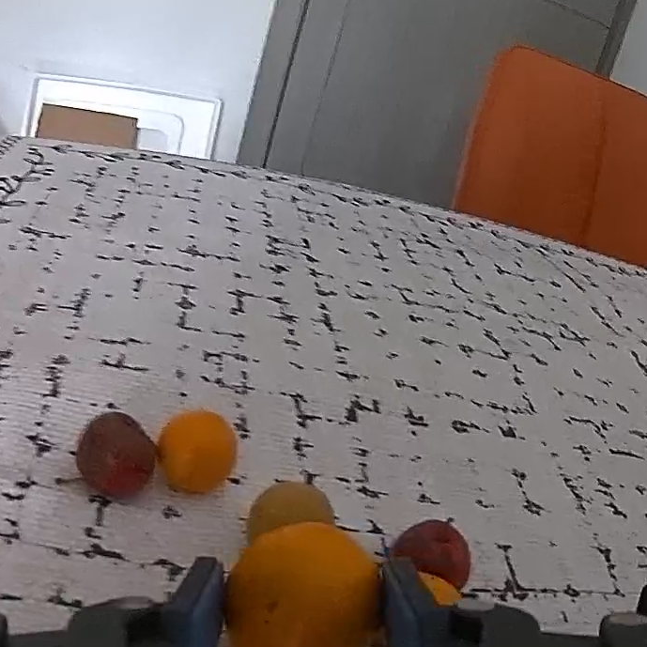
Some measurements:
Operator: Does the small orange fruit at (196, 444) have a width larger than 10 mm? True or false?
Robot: true
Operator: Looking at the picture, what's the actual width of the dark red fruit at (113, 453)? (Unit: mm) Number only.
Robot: 24
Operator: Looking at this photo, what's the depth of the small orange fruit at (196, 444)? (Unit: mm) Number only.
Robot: 208
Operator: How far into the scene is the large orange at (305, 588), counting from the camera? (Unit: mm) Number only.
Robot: 135
